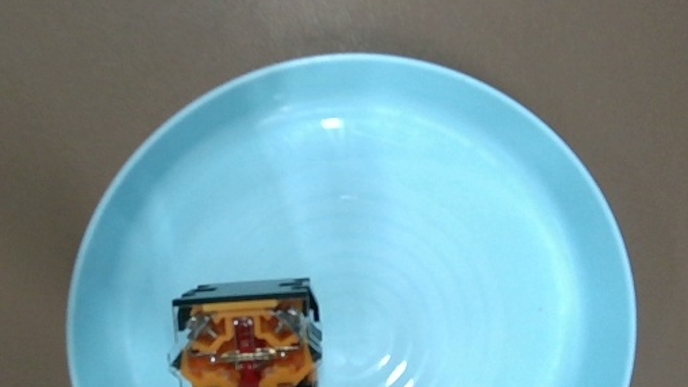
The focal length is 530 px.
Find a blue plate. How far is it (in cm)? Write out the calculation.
Pixel: (454, 237)
Edges: (83, 244), (634, 313)
Span in the image = √((634 - 83)² + (313 - 244)²) = 555 px
Actual span ≈ 17.8 cm
Depth = focal length · actual span / span in the image = 530 · 17.8 / 555 = 17.0 cm
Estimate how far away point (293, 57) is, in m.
0.175
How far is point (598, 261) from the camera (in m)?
0.172
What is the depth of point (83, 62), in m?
0.175
